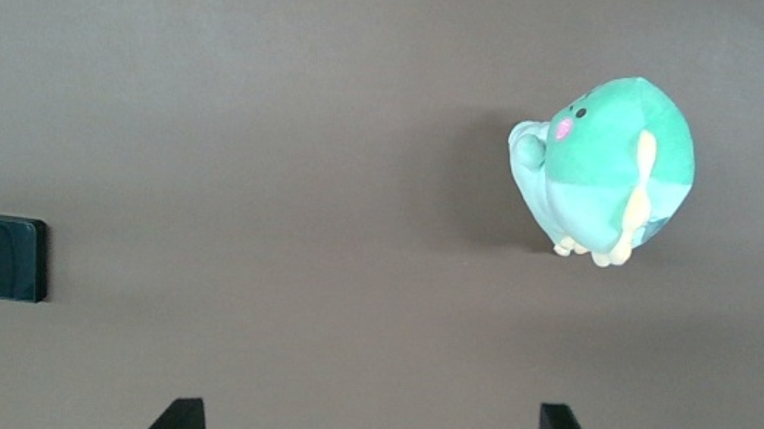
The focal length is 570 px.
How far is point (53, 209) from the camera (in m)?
0.57
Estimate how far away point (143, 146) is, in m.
0.56
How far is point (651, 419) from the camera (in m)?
0.59
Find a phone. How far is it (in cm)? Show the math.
Location: (5, 256)
Edges: (6, 216), (6, 298)
Size in pixels = 298 − 216 = 82 px
Actual size ≈ 8.4 cm
Distance = focal length × actual size / size in pixels = 570 × 8.4 / 82 = 58.4 cm
